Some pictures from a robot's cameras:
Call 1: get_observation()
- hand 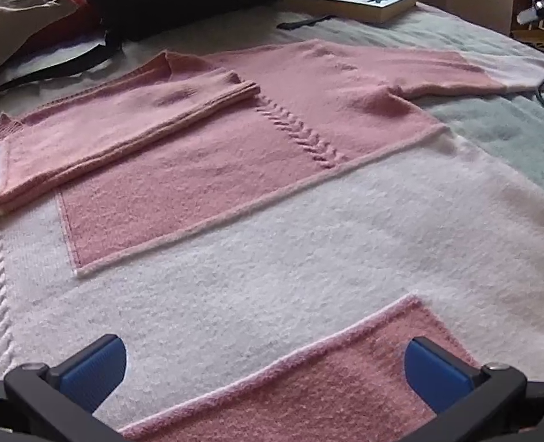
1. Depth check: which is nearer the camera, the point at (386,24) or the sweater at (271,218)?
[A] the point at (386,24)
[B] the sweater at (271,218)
[B]
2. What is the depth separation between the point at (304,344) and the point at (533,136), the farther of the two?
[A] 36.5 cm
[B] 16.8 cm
[B]
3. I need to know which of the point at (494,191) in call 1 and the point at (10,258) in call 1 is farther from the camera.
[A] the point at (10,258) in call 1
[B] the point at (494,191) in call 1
[B]
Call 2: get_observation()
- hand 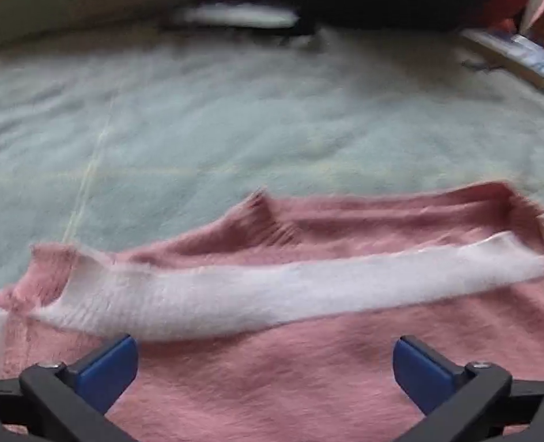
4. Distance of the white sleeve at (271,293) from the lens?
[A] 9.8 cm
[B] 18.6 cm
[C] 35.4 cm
[B]
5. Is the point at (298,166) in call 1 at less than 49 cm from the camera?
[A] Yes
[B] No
[A]
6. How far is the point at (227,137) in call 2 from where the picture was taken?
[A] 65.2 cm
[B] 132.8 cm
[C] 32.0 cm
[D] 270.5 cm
[C]
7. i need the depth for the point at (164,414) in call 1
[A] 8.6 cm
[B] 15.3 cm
[B]
